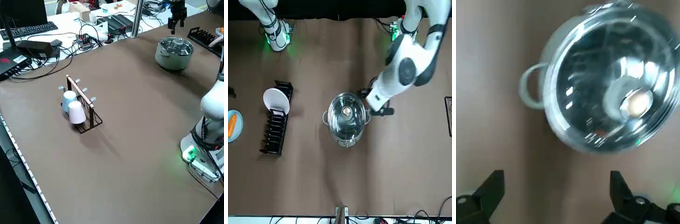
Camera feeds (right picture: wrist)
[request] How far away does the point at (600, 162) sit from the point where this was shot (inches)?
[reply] About 20.7 inches
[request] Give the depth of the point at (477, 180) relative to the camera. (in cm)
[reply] About 47.1 centimetres
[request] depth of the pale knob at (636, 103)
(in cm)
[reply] About 26.5 centimetres
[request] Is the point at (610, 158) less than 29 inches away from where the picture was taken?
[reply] Yes
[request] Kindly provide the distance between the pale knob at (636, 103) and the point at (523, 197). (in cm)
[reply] About 43.3 centimetres
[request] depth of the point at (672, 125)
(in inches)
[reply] About 20.5 inches
